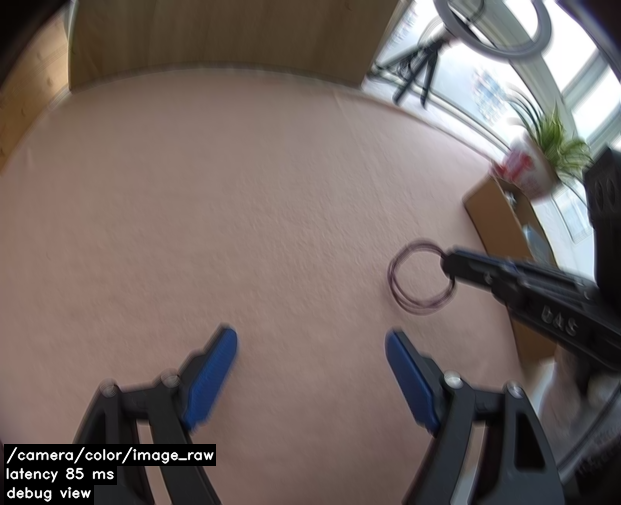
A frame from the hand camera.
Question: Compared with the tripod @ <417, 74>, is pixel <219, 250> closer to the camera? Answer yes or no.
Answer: yes

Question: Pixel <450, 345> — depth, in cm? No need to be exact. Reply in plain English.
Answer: Roughly 18 centimeters from the viewpoint.

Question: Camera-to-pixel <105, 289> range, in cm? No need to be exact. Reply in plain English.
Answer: Estimated at 11 centimeters.

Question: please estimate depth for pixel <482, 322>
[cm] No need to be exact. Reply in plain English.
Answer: Its depth is about 20 centimeters.

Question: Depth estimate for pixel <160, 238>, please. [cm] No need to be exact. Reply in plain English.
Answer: 14 centimeters from the camera.

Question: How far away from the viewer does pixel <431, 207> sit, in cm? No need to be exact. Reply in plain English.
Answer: The depth is 24 centimeters.

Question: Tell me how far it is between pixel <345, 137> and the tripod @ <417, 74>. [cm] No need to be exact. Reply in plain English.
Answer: The distance is about 30 centimeters.

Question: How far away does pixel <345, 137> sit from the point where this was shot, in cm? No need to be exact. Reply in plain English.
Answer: Roughly 25 centimeters.

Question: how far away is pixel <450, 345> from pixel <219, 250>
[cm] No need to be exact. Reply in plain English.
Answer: 20 centimeters or so.

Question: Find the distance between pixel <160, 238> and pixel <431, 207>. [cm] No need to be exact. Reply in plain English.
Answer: 26 centimeters or so.

